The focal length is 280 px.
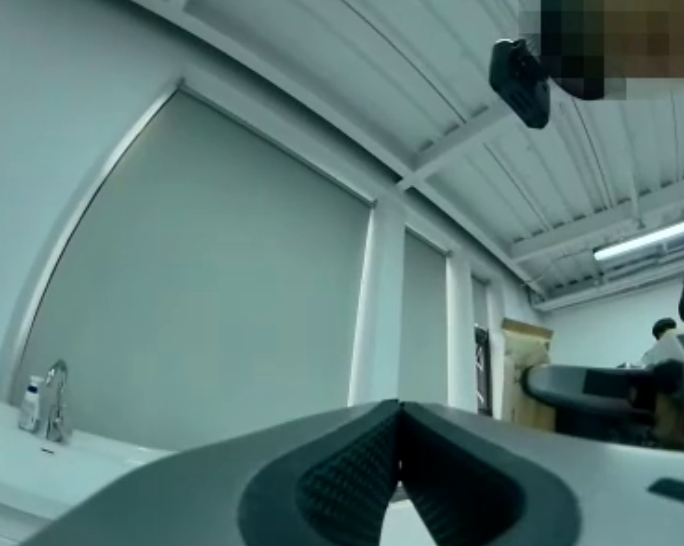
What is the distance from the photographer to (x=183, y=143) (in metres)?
1.414

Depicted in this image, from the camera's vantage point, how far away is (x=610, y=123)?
4.402 feet

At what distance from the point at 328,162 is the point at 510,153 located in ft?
4.734

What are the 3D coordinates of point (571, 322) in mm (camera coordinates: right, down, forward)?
(3509, 808, 3422)

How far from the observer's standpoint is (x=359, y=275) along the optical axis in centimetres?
195.1

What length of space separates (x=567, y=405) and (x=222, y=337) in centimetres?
138.9

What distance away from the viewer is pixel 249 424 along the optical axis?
4.155ft

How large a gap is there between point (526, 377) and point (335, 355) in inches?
60.63

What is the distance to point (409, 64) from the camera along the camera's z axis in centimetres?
146.0

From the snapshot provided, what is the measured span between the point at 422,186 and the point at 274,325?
1549mm

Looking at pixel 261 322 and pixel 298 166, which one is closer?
pixel 261 322

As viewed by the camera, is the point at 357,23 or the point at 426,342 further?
the point at 426,342

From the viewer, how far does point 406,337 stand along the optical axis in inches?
80.47

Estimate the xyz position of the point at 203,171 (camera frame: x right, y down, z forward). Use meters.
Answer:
(-0.772, -0.543, 1.460)

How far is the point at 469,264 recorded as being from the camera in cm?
261.7

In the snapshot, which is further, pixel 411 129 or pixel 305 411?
pixel 411 129

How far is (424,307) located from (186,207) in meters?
1.854

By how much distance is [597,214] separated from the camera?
2146mm

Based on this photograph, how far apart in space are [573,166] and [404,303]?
1889 millimetres

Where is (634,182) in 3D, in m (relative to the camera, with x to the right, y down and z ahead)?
(2.340, -0.746, 1.463)

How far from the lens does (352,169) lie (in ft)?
6.317
